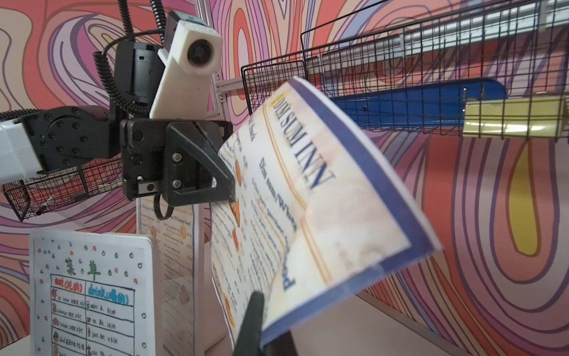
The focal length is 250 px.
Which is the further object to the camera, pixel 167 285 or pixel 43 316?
pixel 167 285

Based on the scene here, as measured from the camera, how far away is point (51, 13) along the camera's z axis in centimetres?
54.8

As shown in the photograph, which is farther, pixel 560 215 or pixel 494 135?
pixel 560 215

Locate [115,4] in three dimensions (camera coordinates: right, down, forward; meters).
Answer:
(-0.458, -0.438, 0.624)

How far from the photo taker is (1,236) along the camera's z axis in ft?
1.86

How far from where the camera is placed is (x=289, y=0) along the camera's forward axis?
0.54 metres

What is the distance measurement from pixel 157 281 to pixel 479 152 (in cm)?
45.1

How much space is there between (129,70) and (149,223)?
32.3 centimetres

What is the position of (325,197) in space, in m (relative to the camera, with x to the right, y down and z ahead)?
(0.013, 0.005, 0.082)

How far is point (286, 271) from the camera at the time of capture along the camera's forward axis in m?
0.08

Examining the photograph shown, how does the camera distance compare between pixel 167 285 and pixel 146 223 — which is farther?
pixel 146 223

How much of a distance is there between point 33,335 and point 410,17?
2.275 feet

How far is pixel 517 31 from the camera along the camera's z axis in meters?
0.27

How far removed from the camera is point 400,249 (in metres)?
0.06

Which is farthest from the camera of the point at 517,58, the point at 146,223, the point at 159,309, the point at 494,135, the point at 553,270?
the point at 146,223

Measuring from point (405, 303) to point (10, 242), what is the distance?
90.7 cm

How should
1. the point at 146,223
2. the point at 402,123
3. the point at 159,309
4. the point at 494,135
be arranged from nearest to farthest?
the point at 494,135 < the point at 402,123 < the point at 159,309 < the point at 146,223

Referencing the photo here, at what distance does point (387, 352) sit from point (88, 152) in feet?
1.71

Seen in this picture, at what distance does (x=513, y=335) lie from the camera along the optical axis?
1.350 ft

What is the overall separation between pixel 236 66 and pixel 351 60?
0.44 metres

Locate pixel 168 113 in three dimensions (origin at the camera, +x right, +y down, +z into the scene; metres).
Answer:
(-0.106, -0.055, 0.220)

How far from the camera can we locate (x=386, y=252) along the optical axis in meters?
0.07

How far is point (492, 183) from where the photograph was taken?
377 millimetres
